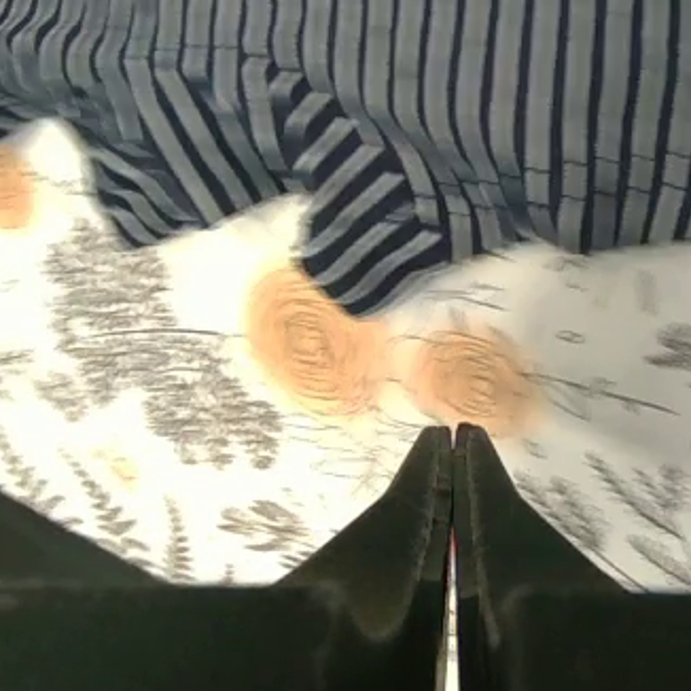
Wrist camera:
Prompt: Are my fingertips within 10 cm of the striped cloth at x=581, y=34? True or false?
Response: True.

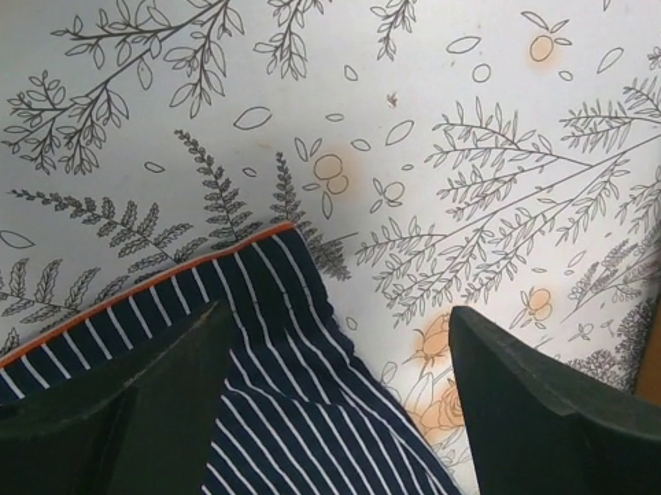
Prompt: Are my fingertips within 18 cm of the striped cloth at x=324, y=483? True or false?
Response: True.

